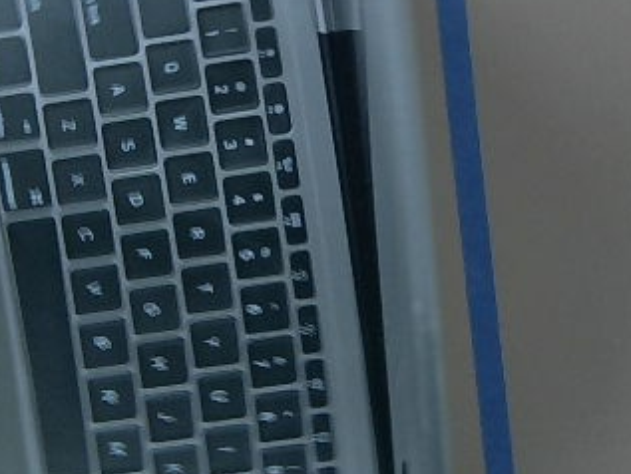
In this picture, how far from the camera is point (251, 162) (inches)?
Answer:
12.1 in
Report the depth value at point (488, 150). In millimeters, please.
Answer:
325 mm
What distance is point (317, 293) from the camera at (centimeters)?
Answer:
31.8 cm
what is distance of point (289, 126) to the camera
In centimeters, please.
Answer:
30.8 cm
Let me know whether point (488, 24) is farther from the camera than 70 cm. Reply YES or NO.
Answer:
NO
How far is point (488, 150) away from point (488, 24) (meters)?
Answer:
0.044 m
